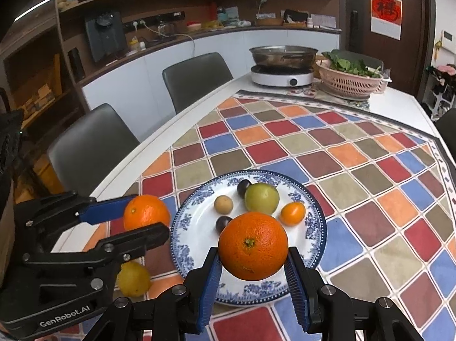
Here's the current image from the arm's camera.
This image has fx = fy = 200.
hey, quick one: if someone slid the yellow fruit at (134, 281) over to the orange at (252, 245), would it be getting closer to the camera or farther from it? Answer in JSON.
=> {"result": "closer"}
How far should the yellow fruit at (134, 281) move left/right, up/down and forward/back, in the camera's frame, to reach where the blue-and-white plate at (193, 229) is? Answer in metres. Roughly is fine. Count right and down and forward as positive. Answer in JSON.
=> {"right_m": 0.06, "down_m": -0.06, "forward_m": 0.08}
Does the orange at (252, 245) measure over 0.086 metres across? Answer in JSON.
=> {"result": false}
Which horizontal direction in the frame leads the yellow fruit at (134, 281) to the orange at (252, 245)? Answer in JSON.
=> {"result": "right"}
